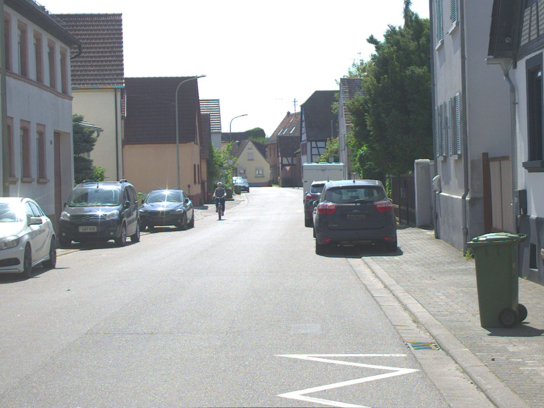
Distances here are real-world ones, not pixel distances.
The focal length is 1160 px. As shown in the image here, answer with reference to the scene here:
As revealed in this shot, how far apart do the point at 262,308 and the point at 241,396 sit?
6125 mm

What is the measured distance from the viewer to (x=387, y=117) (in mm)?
38795

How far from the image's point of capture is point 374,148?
47.8 metres

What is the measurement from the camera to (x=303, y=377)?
30.2 ft

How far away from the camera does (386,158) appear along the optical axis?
39.3 meters

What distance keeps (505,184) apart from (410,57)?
1822cm

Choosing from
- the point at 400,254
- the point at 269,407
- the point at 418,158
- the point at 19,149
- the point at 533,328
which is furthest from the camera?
the point at 418,158

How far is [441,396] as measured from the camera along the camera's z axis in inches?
330

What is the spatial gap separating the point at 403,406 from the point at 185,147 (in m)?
71.2

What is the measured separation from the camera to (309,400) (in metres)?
8.19

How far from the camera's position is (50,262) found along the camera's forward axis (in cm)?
2231

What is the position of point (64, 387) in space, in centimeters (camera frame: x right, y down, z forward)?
(-158, 139, 888)

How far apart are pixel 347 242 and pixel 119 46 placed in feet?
124

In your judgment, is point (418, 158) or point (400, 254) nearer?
point (400, 254)

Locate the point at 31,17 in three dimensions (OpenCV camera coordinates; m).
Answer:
(-6.69, -5.16, 32.35)

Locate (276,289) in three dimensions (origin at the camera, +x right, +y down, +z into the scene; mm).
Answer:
(65, 1247, 17161)

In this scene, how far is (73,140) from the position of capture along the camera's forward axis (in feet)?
128

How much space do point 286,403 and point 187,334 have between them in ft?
12.9

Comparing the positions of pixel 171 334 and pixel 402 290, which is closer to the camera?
pixel 171 334

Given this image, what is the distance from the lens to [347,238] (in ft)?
81.8

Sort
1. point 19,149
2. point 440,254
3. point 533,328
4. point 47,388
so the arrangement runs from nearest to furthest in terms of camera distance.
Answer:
point 47,388 → point 533,328 → point 440,254 → point 19,149

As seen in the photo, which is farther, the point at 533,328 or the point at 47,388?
the point at 533,328

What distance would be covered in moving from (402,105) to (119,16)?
2785 cm
